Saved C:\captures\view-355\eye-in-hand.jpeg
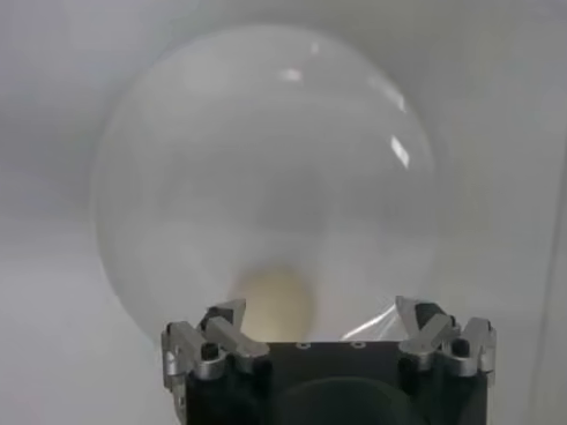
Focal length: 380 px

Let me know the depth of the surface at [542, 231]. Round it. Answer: Approx. 43 centimetres
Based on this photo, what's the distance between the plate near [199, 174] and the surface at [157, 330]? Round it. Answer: Approx. 14 centimetres
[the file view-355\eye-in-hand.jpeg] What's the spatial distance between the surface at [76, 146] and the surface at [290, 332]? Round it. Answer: Approx. 25 centimetres
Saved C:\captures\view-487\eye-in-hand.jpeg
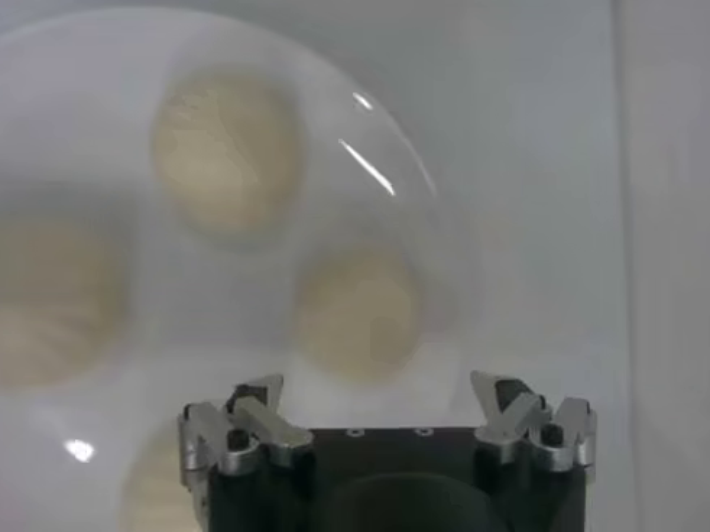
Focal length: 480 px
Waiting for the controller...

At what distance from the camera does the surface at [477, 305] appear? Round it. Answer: Approx. 33 centimetres
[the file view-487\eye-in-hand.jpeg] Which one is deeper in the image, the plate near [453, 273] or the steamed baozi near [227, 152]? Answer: The plate
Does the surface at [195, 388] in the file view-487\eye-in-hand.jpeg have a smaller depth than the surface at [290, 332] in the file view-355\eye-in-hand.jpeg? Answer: Yes
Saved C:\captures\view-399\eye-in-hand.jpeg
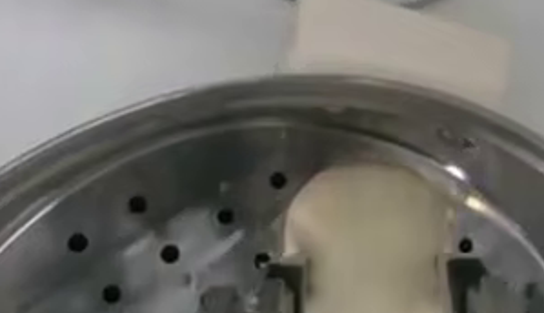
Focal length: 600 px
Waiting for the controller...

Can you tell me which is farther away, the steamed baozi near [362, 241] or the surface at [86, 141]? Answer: The steamed baozi near [362, 241]
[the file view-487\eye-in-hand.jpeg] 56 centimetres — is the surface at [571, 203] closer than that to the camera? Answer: Yes
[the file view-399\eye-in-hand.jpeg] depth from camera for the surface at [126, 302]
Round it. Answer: Approx. 23 centimetres
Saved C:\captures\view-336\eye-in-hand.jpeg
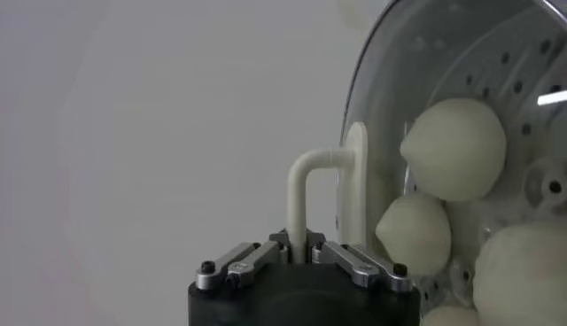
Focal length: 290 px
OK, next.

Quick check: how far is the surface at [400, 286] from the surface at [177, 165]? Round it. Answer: Approx. 46 centimetres
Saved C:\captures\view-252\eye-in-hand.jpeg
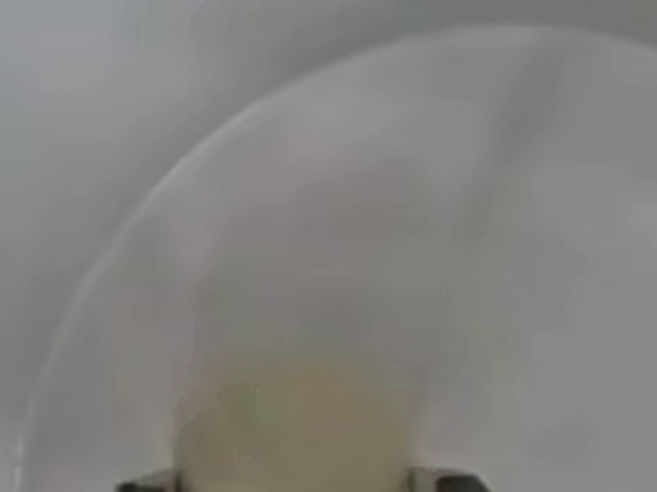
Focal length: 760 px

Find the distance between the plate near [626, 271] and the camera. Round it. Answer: Approx. 26 centimetres
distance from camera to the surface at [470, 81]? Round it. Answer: Approx. 24 centimetres
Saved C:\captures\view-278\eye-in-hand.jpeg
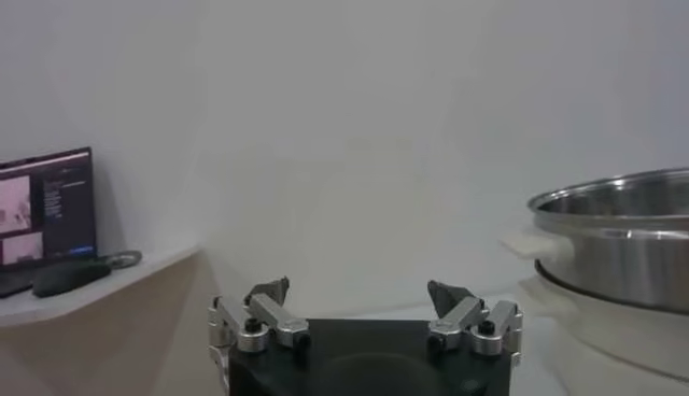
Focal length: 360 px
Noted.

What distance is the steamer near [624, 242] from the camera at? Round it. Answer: Approx. 28 centimetres
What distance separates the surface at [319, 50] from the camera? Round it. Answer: Approx. 70 centimetres
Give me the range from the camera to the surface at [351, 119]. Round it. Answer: Approx. 71 centimetres
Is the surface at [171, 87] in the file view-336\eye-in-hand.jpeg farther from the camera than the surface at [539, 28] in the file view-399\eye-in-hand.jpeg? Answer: Yes
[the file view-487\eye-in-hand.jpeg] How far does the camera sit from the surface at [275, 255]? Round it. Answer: Approx. 28 centimetres
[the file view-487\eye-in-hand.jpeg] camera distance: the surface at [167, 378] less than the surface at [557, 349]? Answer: Yes
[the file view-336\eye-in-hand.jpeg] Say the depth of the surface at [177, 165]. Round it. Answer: Approx. 53 centimetres
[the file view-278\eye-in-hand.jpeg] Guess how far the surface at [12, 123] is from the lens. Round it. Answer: Approx. 77 centimetres
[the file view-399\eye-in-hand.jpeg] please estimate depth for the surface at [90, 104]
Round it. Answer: Approx. 38 centimetres
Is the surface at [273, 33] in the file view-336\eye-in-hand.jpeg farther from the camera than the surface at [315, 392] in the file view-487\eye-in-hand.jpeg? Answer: Yes
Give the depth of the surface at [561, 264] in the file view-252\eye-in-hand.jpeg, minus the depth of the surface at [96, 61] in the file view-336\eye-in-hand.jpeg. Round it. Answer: -26 centimetres
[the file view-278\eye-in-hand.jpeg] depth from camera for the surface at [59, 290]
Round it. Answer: Approx. 50 centimetres
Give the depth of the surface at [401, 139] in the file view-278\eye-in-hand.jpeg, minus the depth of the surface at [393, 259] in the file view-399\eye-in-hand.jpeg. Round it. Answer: 47 centimetres
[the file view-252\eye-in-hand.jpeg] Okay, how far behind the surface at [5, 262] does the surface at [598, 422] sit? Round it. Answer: Approx. 4 centimetres
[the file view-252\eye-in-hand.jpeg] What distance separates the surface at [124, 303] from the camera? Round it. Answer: Approx. 21 centimetres
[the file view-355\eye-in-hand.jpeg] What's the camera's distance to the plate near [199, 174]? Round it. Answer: Approx. 34 centimetres
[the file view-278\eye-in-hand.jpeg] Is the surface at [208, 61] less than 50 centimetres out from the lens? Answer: No
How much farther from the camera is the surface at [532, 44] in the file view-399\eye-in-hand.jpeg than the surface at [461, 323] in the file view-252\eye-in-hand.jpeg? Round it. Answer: 17 centimetres
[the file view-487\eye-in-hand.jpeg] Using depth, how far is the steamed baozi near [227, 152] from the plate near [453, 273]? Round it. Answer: Approx. 16 centimetres
